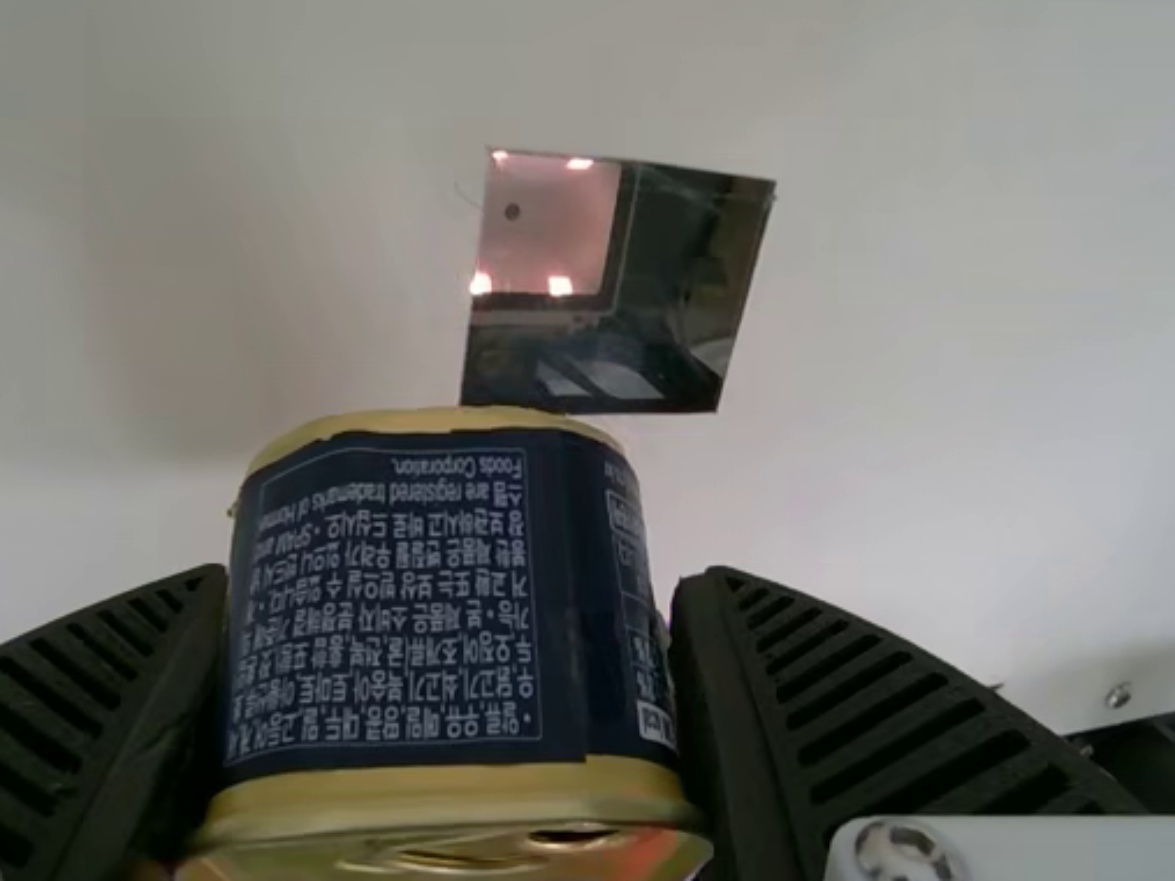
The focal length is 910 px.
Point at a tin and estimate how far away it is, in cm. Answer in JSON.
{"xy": [439, 599], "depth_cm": 9.7}
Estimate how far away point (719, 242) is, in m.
0.209
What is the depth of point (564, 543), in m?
0.102
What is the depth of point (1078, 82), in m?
0.219
